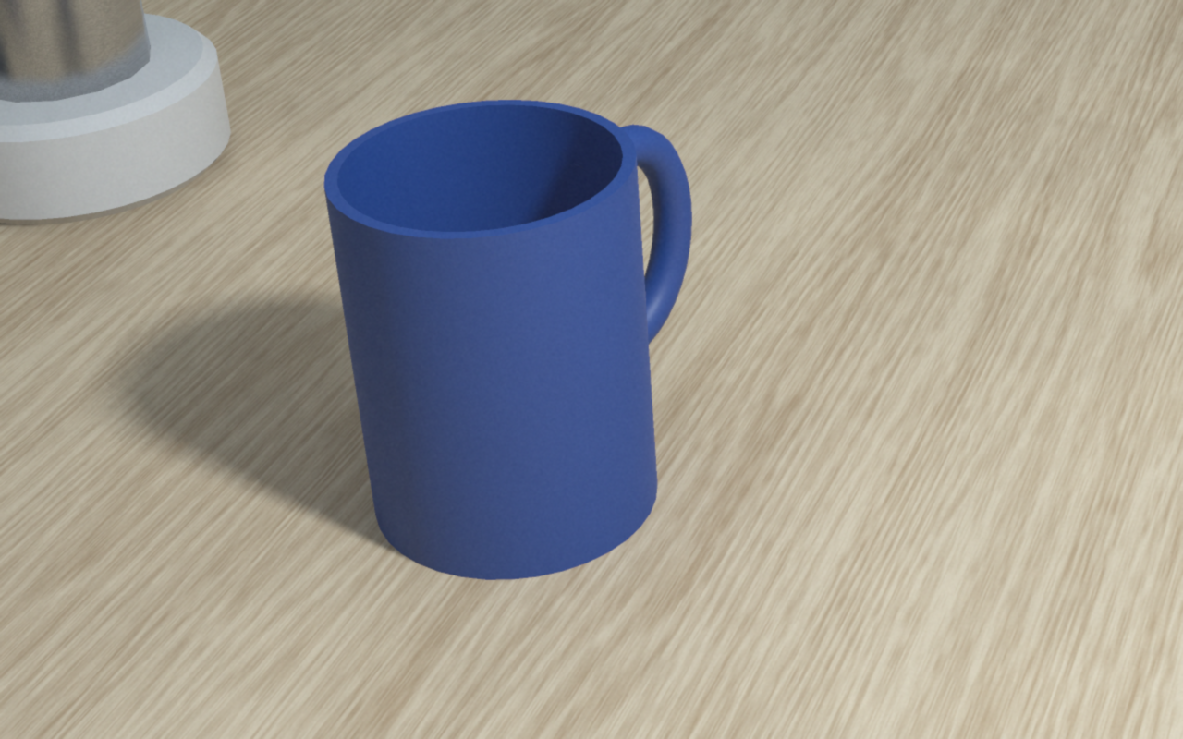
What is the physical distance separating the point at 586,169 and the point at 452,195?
3.5 centimetres

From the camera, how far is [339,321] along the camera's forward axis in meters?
0.572

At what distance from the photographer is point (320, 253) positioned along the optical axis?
60.9 centimetres

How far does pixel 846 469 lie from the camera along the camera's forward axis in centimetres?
49.2

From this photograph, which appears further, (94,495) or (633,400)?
(94,495)

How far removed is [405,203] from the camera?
1.568 feet

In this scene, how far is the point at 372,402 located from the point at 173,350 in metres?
0.130

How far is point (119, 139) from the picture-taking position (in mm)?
627

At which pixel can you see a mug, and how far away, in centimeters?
[506,328], 42.8 centimeters

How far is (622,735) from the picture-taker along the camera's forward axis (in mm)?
416

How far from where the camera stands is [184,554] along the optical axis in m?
0.481

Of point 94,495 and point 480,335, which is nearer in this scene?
point 480,335

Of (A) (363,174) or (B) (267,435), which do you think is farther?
(B) (267,435)

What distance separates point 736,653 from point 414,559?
0.274 feet

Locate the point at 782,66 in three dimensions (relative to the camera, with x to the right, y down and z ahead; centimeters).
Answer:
(6.7, -10.7, 70.5)

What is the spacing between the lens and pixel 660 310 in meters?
0.511

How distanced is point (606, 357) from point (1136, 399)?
15.1 cm

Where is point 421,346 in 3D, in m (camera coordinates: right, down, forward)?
(-0.037, -0.005, 0.434)
